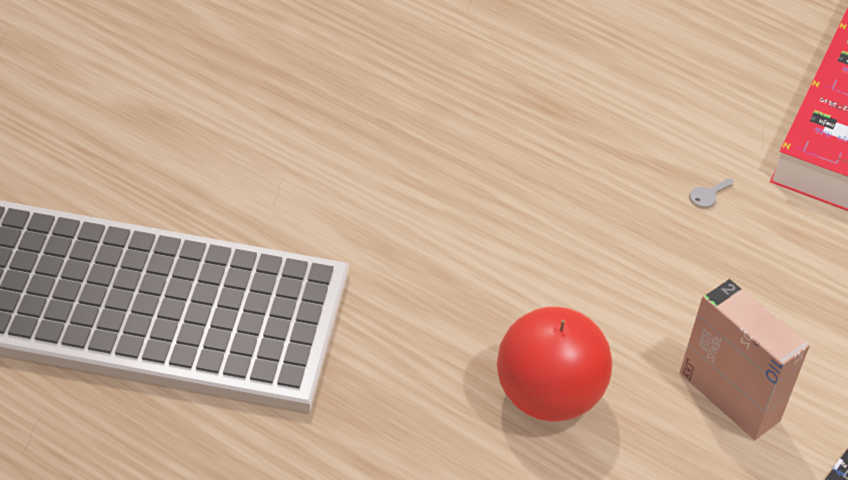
Input: Need depth of pixel (789,188) from the camera. Answer in meters. Number only.
Output: 1.33
Input: Would the box at (743,358) be more than 2.7 metres from the camera in this shot? (Y/N)
Output: N.
Input: Could you estimate how far the key at (707,194) is from the camera? Answer in meters. Number only.
Output: 1.32
Input: I'd like to know the distance between the key at (707,194) and the box at (743,358). Answer in meters. Number only.
Output: 0.22
Input: What's the range from the camera to the keyboard at (165,306)? Answer in meters. Number only.
Output: 1.19
Input: the depth at pixel (448,162)? Answer in meters. Number only.
Output: 1.33
Input: Pixel (370,223) is less than 3 metres from camera, true? (Y/N)
Output: Y.
